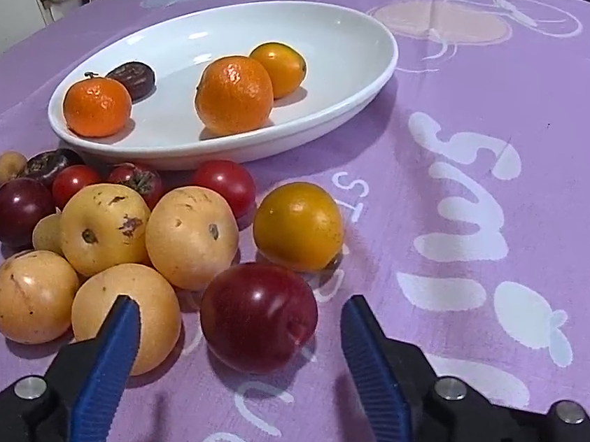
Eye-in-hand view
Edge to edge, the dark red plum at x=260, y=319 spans 3.9 cm.
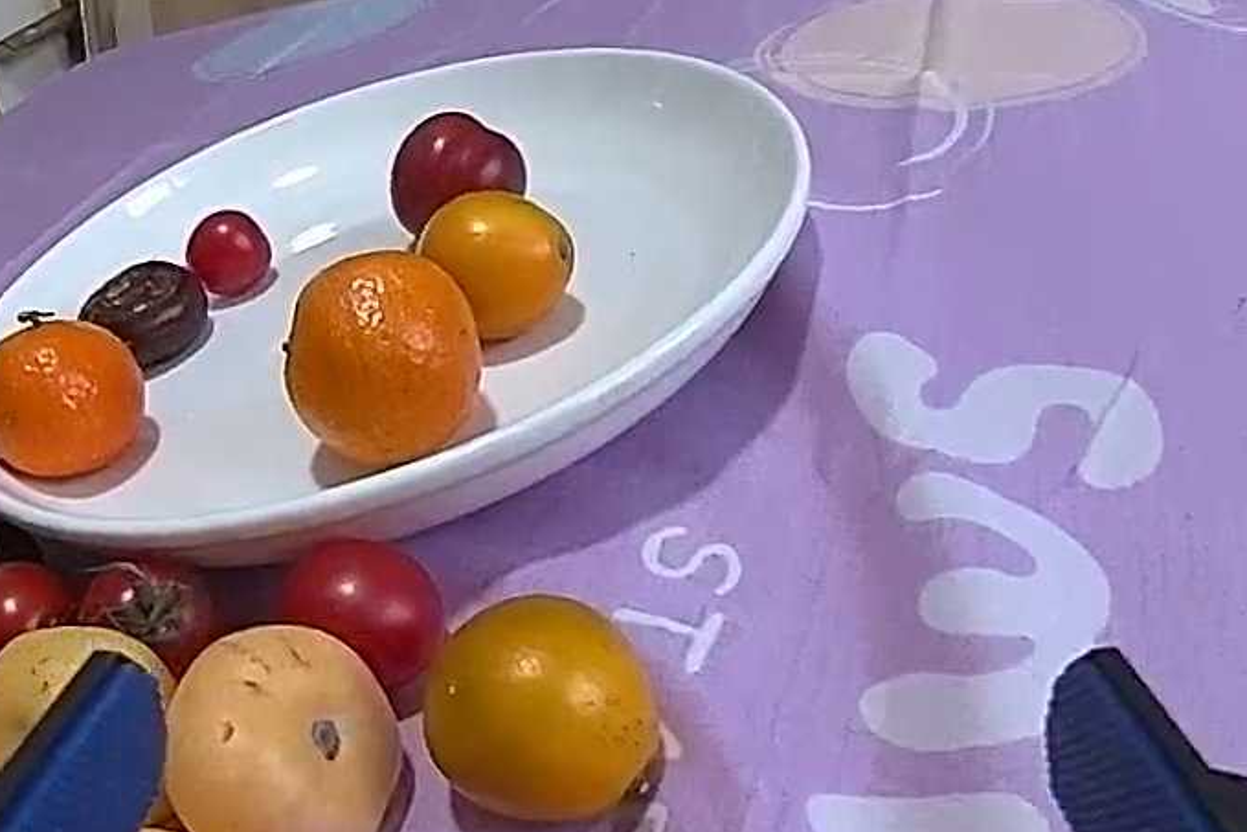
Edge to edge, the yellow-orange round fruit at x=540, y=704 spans 3.8 cm.
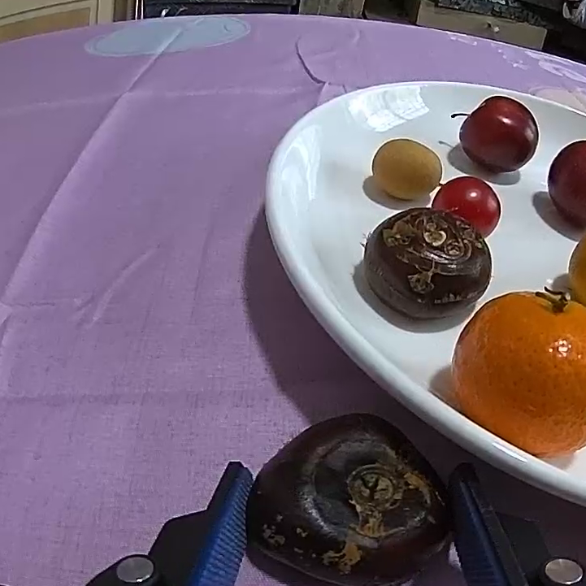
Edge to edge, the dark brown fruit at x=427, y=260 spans 4.2 cm.
